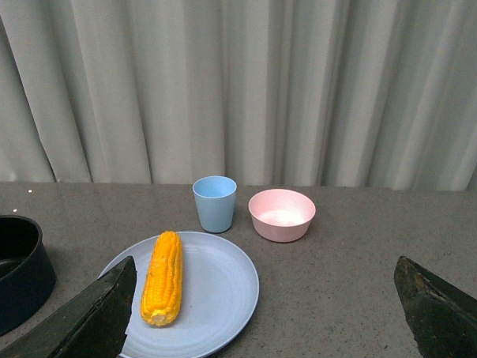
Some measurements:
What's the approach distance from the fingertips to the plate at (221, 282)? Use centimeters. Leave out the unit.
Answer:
25.8
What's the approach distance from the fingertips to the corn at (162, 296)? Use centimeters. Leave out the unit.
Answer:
19.1
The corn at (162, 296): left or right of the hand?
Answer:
left
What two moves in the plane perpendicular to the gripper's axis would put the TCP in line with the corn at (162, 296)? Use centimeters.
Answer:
left 9.5, then down 22.9
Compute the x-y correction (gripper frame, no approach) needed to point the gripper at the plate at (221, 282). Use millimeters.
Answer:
left 27, then down 274
